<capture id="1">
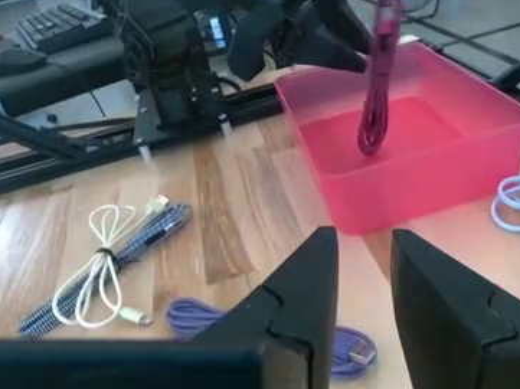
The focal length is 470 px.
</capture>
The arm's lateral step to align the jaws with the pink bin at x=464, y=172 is 105mm to the right.
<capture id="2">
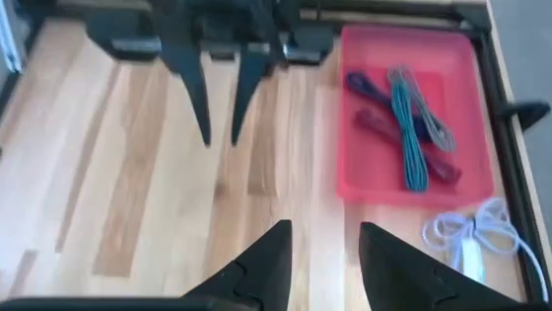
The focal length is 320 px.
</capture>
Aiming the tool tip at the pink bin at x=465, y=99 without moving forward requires 231mm to the right and 2mm up.
